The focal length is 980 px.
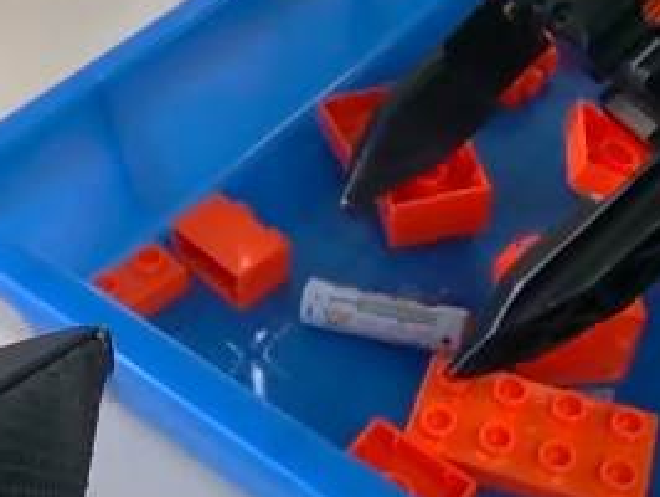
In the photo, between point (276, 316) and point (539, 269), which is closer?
point (539, 269)

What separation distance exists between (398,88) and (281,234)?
5.3cm

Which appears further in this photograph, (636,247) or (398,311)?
(398,311)

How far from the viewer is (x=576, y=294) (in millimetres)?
214

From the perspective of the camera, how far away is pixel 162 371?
199mm

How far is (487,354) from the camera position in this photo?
0.227 metres

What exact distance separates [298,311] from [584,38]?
0.105 meters

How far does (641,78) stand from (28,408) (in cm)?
17.8

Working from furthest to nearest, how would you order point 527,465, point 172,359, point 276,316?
point 276,316, point 527,465, point 172,359

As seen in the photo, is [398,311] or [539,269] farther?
[398,311]

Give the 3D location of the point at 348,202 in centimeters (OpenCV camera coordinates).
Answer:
(0.5, -1.3, 28.5)

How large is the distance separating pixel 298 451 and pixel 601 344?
100 mm

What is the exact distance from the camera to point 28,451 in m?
0.079

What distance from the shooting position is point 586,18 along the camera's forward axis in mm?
233

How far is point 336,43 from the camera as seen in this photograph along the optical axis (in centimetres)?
33.5

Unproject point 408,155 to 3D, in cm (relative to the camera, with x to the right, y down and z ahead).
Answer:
(2.2, -2.6, 27.9)

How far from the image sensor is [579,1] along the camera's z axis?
0.237 meters

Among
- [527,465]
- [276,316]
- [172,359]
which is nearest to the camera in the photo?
[172,359]

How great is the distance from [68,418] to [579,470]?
167 mm

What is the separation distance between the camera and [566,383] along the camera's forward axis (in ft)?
0.834

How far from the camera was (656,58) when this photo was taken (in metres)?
0.223

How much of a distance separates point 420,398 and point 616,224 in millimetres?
66

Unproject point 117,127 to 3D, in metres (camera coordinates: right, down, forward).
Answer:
(-0.058, -0.032, 0.269)
